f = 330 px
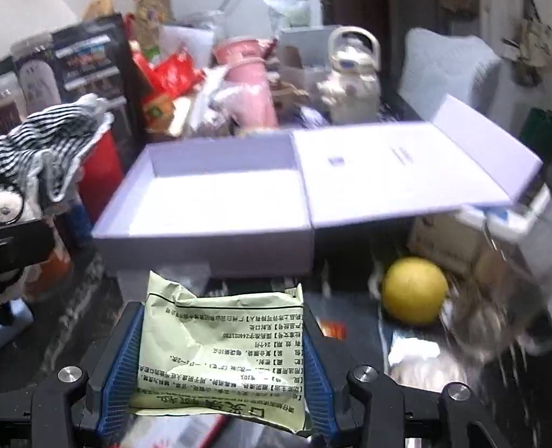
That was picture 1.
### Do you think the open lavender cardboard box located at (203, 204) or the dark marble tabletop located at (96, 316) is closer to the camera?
The dark marble tabletop

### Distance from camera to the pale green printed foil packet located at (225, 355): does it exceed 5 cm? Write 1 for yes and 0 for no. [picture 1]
1

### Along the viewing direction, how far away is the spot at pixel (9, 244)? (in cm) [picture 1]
9.4 cm

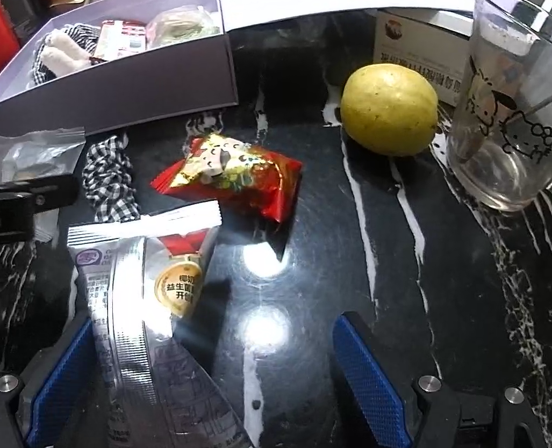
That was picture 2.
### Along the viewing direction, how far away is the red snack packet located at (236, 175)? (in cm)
14.9 cm

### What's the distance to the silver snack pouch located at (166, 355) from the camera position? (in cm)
8.9 cm

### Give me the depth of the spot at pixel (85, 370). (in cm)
8.7 cm

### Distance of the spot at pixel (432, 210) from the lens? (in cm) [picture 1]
29.0 cm

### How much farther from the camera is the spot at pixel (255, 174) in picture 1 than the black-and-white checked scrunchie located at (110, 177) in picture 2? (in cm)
33.1 cm

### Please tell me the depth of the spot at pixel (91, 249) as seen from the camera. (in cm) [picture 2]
11.6 cm

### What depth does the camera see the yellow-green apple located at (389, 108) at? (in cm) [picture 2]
15.8 cm

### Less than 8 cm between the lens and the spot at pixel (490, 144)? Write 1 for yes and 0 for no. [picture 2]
0

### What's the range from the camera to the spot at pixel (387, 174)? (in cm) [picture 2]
18.8 cm

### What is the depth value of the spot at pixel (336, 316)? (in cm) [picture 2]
14.2 cm

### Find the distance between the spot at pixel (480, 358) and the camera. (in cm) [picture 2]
12.6 cm

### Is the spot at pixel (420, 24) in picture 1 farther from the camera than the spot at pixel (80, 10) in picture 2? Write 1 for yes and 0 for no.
1

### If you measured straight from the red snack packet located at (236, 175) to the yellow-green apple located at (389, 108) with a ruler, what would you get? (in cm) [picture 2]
8.7 cm

